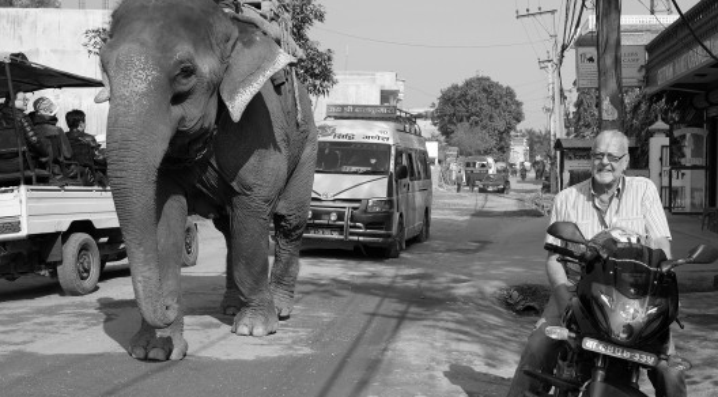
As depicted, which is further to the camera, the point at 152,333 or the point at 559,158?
the point at 559,158

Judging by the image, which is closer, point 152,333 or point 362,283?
point 152,333

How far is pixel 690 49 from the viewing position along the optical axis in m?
20.1

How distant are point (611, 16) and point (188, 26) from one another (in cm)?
708

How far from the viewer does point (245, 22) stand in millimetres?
7945

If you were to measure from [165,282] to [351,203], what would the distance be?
938 cm

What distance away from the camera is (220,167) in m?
7.85

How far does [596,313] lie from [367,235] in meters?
12.1

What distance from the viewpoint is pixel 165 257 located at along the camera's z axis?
742 cm

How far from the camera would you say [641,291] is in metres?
4.28

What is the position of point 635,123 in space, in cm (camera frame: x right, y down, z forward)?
(1219, -332, 4136)

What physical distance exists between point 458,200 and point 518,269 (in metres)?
32.6

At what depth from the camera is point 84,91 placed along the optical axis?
36278 millimetres

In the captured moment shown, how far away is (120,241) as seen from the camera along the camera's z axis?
1311 centimetres

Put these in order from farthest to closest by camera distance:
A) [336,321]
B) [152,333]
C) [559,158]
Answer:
[559,158] > [336,321] > [152,333]

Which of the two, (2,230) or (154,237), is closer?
(154,237)

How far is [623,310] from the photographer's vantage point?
14.0 ft

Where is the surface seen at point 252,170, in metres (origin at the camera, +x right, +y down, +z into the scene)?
(-0.89, -0.23, 7.92)

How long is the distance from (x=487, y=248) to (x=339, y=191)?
459cm

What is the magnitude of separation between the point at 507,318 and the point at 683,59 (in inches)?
471

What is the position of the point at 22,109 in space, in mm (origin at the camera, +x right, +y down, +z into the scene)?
(-4111, -1090, 11732)

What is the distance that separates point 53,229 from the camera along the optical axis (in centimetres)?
1101

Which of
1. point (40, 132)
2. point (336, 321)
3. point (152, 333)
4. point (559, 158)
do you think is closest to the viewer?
point (152, 333)
